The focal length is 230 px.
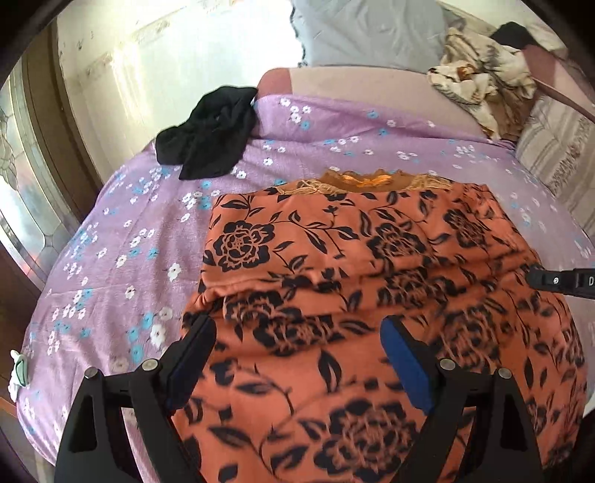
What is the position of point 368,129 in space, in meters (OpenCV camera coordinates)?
(0.183, -0.322, 0.496)

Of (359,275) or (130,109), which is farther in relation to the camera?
(130,109)

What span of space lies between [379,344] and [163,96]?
1.020 metres

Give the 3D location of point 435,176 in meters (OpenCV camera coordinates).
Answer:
(0.243, -0.140, 0.330)

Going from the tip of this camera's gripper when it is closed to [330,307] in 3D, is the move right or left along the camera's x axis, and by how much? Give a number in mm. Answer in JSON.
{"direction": "right", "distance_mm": 30}

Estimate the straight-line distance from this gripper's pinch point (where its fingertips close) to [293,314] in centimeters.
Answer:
6.8

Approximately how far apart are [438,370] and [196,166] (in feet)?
1.680

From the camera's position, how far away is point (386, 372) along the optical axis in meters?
0.139

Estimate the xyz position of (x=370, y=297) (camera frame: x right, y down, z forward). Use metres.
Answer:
(0.067, 0.037, 0.198)

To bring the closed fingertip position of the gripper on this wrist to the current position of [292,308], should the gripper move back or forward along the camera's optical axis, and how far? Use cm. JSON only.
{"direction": "forward", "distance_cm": 6.8}

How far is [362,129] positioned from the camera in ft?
1.631

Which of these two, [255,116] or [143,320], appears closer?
[143,320]

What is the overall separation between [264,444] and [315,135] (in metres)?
0.584

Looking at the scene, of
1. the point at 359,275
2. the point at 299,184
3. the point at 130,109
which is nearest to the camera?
the point at 359,275

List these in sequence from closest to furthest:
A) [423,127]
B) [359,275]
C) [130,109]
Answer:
1. [359,275]
2. [423,127]
3. [130,109]

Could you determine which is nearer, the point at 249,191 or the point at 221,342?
the point at 221,342

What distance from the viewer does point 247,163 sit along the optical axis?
439mm

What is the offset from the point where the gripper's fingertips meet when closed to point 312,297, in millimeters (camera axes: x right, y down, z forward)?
(15, 2, 72)

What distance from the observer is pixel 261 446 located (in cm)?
11.8

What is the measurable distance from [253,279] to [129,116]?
1.017 m

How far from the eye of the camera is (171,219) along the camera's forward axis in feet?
1.114

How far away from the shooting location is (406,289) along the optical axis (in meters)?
0.197

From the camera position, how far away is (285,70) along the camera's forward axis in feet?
1.632

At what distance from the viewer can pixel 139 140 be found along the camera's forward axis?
0.738m

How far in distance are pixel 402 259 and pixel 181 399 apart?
0.215 m

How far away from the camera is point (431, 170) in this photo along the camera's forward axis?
381mm

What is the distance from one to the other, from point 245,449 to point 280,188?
0.334 meters
